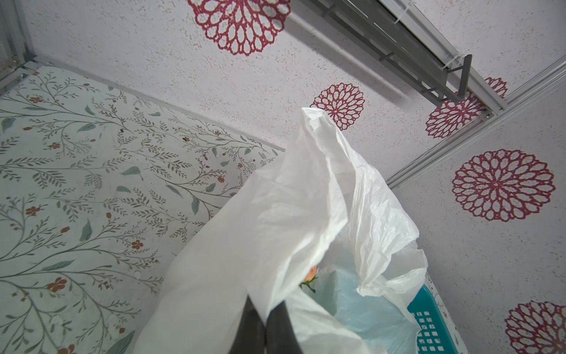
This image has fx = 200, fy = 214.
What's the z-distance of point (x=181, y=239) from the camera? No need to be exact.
The camera is 34 cm from point (x=181, y=239).
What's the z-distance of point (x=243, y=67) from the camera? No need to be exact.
The camera is 48 cm from point (x=243, y=67).
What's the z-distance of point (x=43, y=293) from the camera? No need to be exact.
The camera is 23 cm from point (x=43, y=293).
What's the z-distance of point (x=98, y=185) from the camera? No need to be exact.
The camera is 33 cm from point (x=98, y=185).
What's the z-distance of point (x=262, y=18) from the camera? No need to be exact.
The camera is 41 cm from point (x=262, y=18).
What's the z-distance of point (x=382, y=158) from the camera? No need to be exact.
The camera is 78 cm from point (x=382, y=158).
